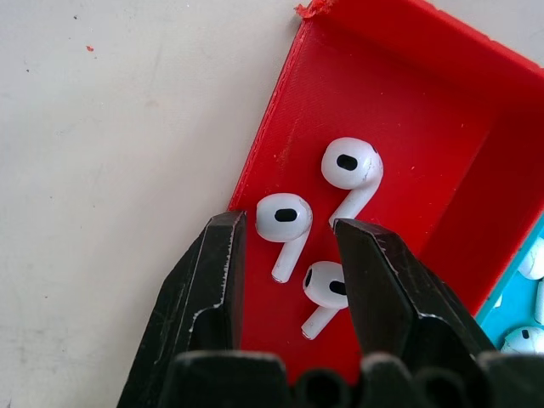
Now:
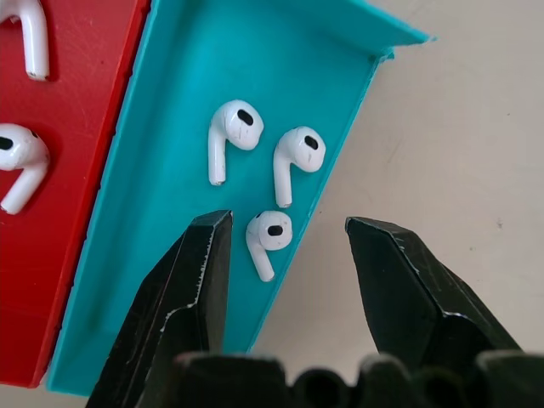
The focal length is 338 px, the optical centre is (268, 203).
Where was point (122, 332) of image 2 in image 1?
on the gripper
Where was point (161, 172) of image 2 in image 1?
hidden
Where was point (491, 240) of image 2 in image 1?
out of view
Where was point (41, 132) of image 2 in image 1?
hidden
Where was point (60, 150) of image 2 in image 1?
hidden
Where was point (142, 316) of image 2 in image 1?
on the gripper
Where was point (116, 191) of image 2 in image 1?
hidden
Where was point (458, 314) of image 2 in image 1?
on the gripper
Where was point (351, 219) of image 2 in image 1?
on the gripper
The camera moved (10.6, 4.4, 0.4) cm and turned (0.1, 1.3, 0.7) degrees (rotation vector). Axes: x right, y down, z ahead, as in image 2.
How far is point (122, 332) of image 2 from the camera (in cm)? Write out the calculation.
In image 1: it moves with the camera, so can't triangulate
Estimated depth ≈ 5.9 cm
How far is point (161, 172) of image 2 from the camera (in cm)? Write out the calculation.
In image 1: hidden, so can't triangulate
Estimated depth ≈ 12.4 cm
